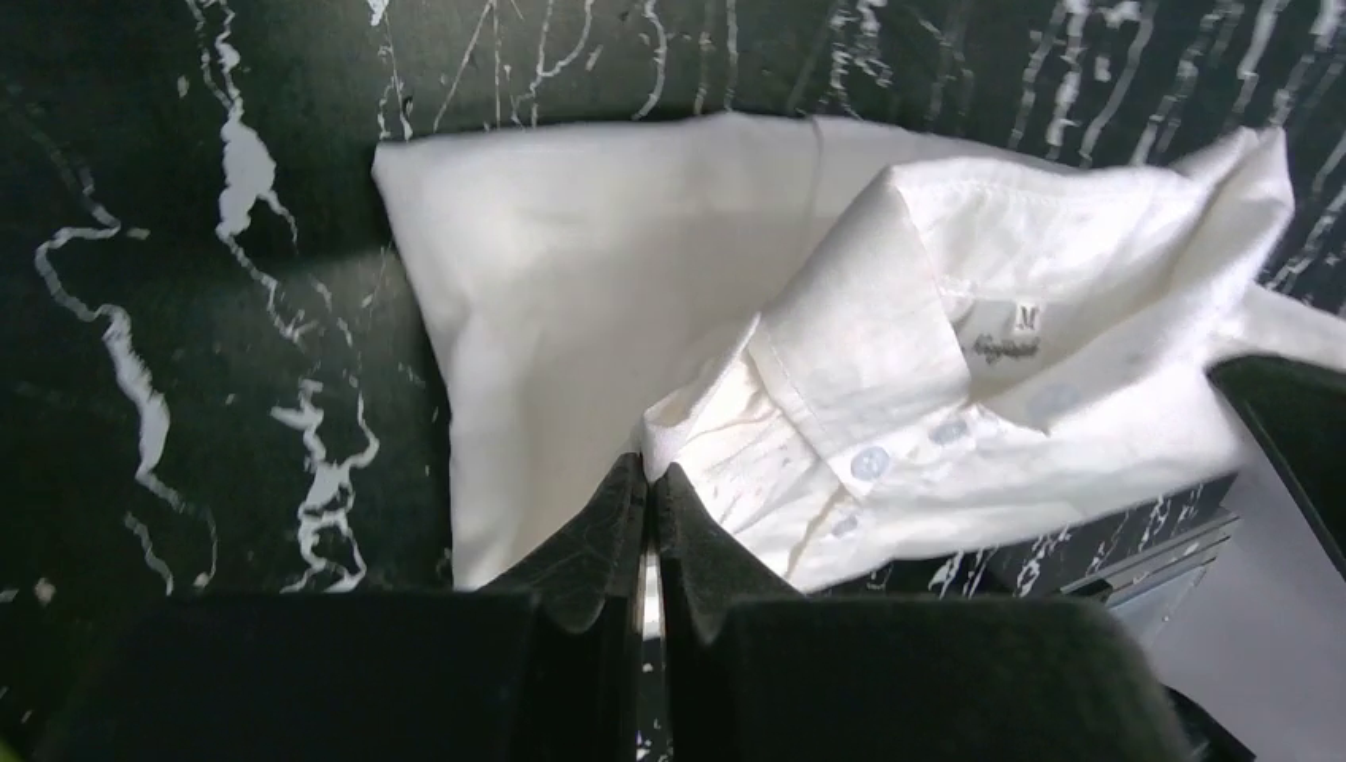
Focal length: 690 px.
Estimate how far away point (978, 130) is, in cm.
26.9
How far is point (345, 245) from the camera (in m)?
0.184
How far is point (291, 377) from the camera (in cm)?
19.5
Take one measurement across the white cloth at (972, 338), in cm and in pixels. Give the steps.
Real size ≈ 28.6 cm
Edges: (443, 375), (1320, 314)
Apparent size = √((1320 − 443)² + (375 − 314)²) = 879 px
